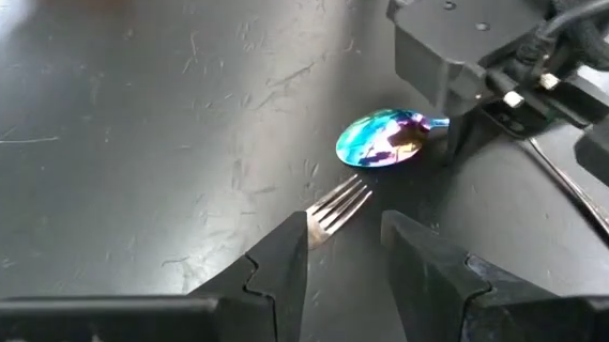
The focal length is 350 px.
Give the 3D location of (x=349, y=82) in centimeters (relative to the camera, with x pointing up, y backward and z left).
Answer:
(7.3, -28.4, -3.7)

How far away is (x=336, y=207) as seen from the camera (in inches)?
9.38

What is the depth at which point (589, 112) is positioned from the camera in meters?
0.173

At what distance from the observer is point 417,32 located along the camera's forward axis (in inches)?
6.13

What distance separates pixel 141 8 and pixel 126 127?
121 millimetres

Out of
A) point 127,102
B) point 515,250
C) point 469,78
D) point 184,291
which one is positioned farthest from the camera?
point 127,102

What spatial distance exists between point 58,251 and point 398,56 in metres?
0.227

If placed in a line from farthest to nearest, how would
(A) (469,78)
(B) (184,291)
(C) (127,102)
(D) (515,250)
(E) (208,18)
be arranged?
(E) (208,18)
(C) (127,102)
(D) (515,250)
(B) (184,291)
(A) (469,78)

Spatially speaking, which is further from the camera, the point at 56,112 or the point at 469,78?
the point at 56,112

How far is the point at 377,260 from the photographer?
0.741 feet

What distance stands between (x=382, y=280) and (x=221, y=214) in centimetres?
11.3

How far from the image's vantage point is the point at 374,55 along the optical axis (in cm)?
29.9

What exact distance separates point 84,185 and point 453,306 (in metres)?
0.241

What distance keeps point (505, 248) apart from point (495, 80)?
14.2cm

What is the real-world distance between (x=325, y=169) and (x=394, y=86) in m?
0.099

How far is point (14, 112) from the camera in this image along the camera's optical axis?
24.9 centimetres

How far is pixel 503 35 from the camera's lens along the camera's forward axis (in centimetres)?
14.5

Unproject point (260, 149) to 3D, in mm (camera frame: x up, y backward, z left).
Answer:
(16, -252, 31)

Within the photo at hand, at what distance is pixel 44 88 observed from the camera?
259 mm

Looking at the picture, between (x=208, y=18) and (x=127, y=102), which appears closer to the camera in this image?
(x=127, y=102)

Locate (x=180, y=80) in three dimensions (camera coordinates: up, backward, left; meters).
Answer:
(0.070, -0.271, 0.096)

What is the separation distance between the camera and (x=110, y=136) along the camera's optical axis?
247mm
